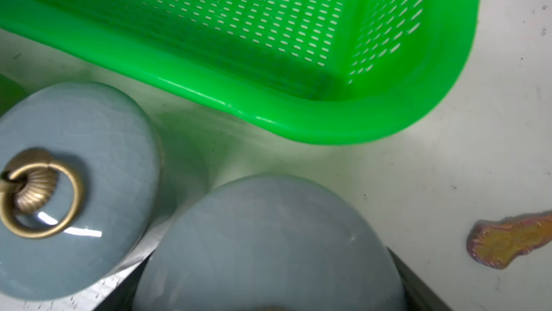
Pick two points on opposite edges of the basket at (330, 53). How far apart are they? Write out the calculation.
True size ≈ 20.7 cm
Opposite edges: (7, 30), (474, 30)
Size in the image = 474 - 7 = 467 px
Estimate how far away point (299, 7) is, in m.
0.213
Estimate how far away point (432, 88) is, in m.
0.092
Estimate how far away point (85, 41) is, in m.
0.104
